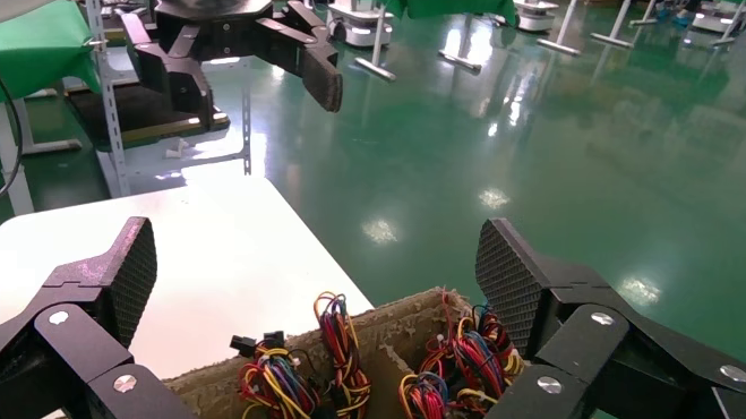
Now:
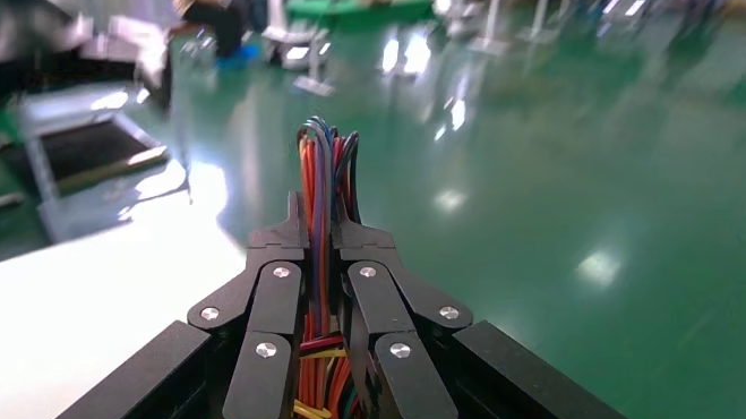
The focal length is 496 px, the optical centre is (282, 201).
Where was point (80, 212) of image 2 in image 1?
[141, 165]
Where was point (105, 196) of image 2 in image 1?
[167, 153]
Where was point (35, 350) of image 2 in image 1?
hidden
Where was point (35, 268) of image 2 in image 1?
[112, 214]
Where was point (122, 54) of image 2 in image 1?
[293, 29]
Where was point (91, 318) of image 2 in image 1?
[165, 268]
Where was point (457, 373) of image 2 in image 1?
on the gripper
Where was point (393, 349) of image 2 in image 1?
on the gripper
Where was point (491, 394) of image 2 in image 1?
on the gripper
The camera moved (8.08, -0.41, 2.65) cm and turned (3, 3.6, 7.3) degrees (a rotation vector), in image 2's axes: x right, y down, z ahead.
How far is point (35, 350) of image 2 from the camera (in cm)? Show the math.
Match in image 1: hidden, so can't triangulate
Estimated depth ≈ 78.3 cm
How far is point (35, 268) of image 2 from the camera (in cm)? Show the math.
Match in image 1: (112, 214)
Lens distortion: small
Corrected for the turn = (112, 214) rotated by (-3, -3.6, -7.3) degrees = (81, 265)
Shift in x = 81 - 35 = 46 px
Pixels from centre = 81 - 282 = -201 px
Depth = (focal length * move right - pixels from centre * move ahead) / shift = (496 * 8.08 - (-201) * 2.65) / 46 = (4007.68 - (-532.65)) / 46 = 4540.33 / 46 = 98.7 cm
